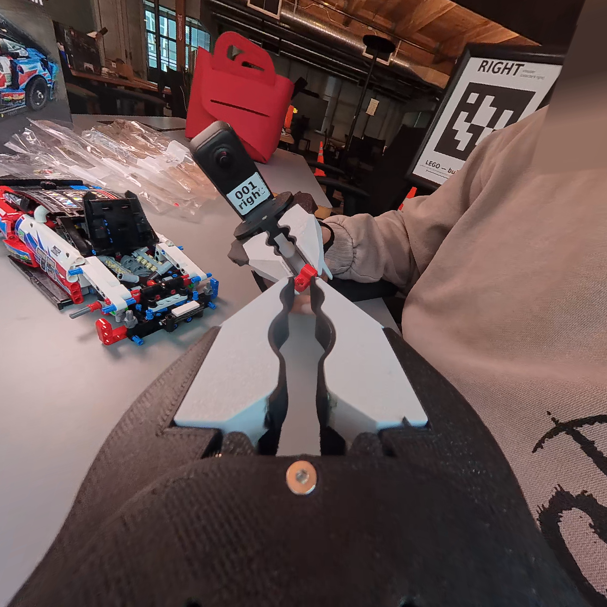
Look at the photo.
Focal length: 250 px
Query: Looking at this photo, what's the depth of the surface at (112, 606)?
Result: Approximately 3.6 cm.
Query: Looking at this photo, what's the depth of the surface at (600, 220)?
Result: Approximately 18.0 cm.
Query: Looking at this photo, what's the depth of the surface at (590, 198)?
Result: Approximately 19.3 cm.
Query: Looking at this photo, what's the depth of the surface at (327, 174)?
Result: Approximately 153.5 cm.
Query: Looking at this photo, what's the depth of the surface at (595, 495)?
Result: Approximately 14.0 cm.
Query: Looking at this photo, what's the depth of the surface at (285, 402)?
Result: Approximately 7.7 cm.
